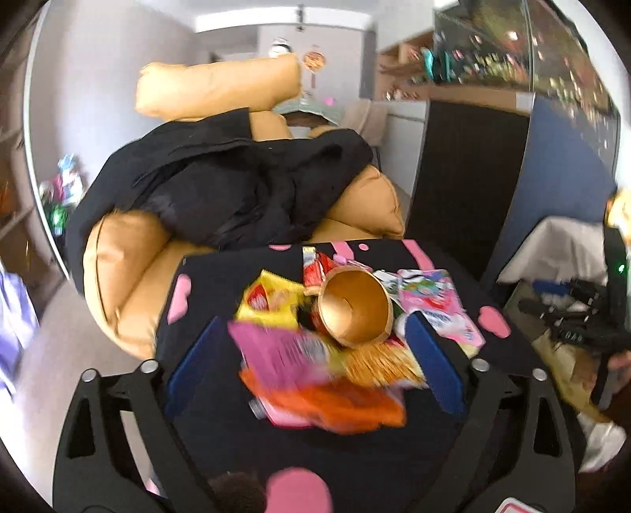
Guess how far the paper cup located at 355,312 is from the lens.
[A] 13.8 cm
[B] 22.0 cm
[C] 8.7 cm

B

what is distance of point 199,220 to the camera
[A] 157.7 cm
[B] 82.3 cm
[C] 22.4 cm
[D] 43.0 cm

D

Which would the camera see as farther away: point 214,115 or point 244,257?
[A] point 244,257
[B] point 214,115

B

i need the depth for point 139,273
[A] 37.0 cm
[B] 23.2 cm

A

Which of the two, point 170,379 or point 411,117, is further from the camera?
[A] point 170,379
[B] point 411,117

B

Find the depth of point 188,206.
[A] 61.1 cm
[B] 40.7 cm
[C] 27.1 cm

B

